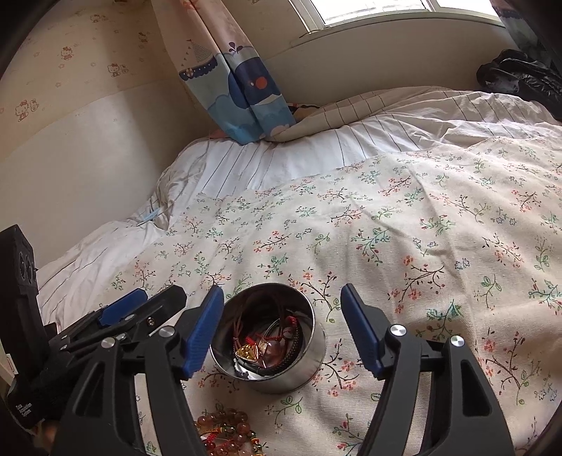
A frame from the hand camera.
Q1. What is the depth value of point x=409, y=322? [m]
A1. 0.141 m

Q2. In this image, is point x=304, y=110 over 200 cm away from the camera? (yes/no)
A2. No

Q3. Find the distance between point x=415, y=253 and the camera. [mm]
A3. 176 mm

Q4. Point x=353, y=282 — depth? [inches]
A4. 8.4 in

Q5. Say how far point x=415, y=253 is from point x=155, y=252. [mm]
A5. 487 mm

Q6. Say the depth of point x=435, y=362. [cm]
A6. 5.7 cm

